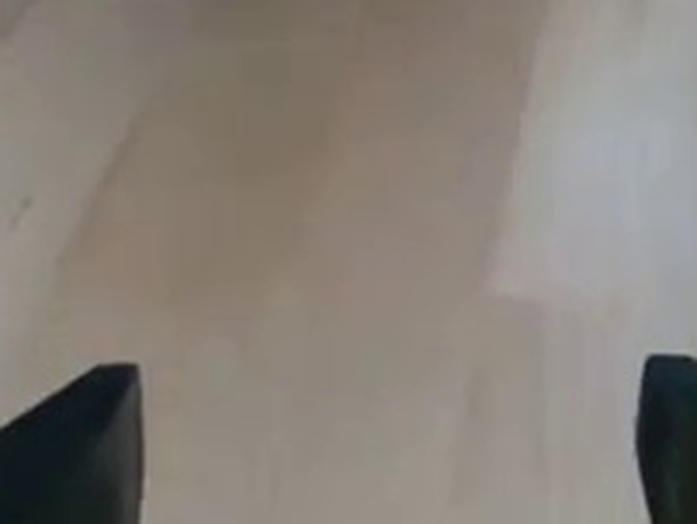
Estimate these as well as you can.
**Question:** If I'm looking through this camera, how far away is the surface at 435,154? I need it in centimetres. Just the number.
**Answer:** 27.3

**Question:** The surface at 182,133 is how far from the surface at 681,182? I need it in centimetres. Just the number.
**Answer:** 12.0

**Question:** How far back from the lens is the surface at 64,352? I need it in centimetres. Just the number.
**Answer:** 22.6

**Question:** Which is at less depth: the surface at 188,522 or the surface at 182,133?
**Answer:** surface at 188,522

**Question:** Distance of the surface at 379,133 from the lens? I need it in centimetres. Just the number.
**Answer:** 27.8

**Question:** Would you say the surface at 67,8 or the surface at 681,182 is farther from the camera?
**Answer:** surface at 67,8

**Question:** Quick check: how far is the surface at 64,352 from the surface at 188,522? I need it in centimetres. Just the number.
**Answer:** 4.8

